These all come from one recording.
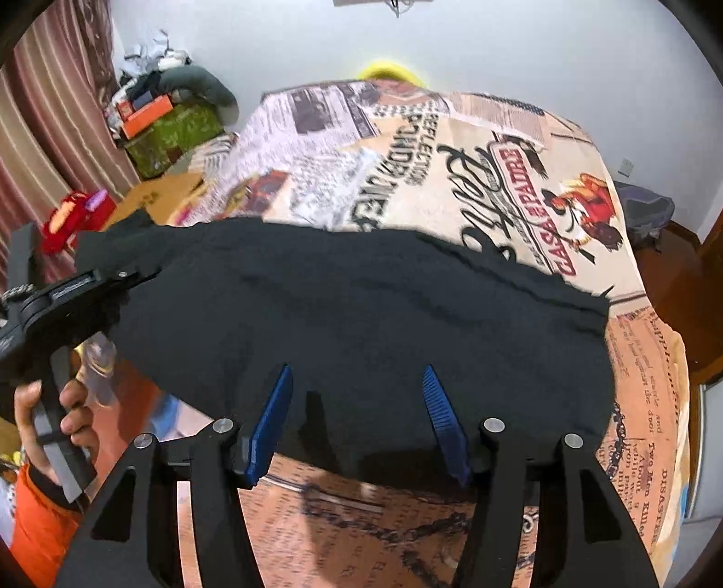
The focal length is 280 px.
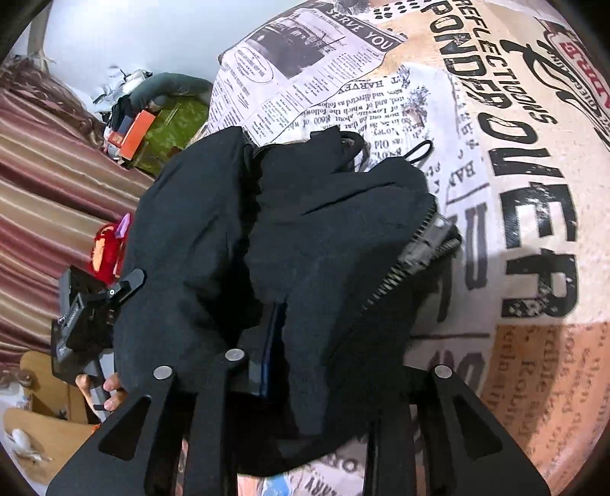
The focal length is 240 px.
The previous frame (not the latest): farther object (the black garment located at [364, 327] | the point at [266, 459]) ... the black garment located at [364, 327]
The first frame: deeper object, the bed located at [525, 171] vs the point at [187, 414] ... the bed located at [525, 171]
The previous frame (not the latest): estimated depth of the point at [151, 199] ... 62.4cm
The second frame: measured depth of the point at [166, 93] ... 91.7cm
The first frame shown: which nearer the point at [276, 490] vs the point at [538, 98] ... the point at [276, 490]
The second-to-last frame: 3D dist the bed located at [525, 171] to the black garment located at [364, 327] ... 39.1cm
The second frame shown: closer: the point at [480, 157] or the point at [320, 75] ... the point at [480, 157]
